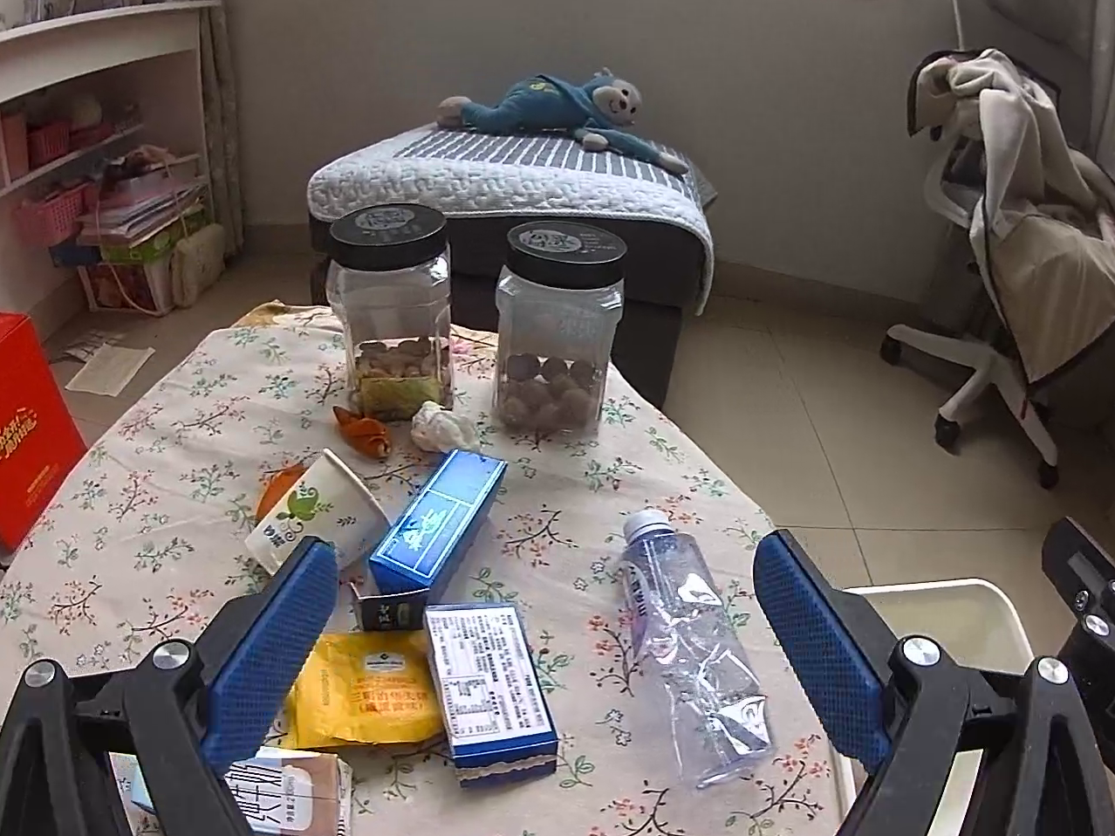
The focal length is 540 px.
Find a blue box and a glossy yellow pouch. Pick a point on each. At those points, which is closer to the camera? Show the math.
Blue box: at (423, 548), depth ≈ 29.0 cm
Glossy yellow pouch: at (360, 689), depth ≈ 24.4 cm
Compare the depths: 24.4 < 29.0
Closer: glossy yellow pouch
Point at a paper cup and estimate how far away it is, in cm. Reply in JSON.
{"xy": [326, 504], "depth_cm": 29.4}
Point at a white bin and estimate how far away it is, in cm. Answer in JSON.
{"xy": [966, 615], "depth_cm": 33.6}
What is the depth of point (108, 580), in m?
0.28
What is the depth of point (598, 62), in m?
1.03
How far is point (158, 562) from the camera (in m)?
0.31
